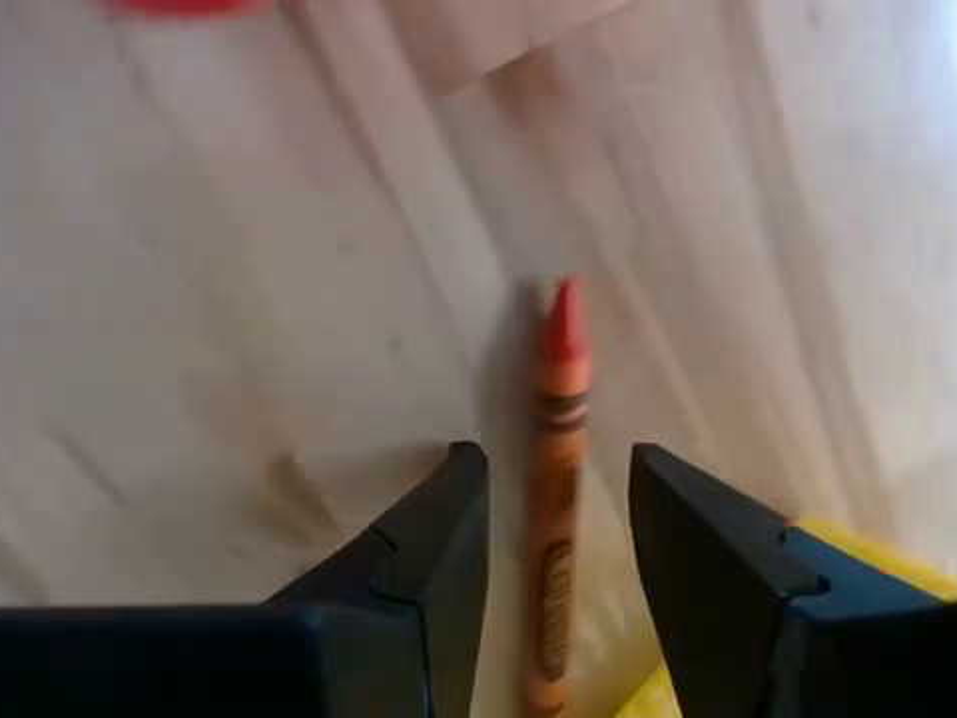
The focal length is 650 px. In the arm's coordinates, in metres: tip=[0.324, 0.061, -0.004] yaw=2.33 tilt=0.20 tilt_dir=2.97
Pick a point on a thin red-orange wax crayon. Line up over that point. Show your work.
Thin red-orange wax crayon: pixel (551, 479)
Going straight down, the gripper lands at: (568, 465)
Gap right in the picture ≈ -0.003 m
Gap up in the picture ≈ -0.003 m
Picture right, in the arm's axes = (cos(yaw), sin(yaw)) = (cos(2.33), sin(2.33)) = (-0.688, 0.725)
Picture up, in the arm's axes = (-sin(yaw), cos(yaw)) = (-0.725, -0.688)
Move = gap right × picture right + gap up × picture up = -0.003 × (-0.688, 0.725) + (-0.003) × (-0.725, -0.688) = (0.004, 0.000) m
New position = tip + move = (0.324, 0.061) + (0.004, 0.000) = (0.328, 0.061) m
Length of the move = √(0.004² + 0.000²) = 0.004 m
Lined up to begin with (within 0.02 m)? 0.004 < 0.02, so yes
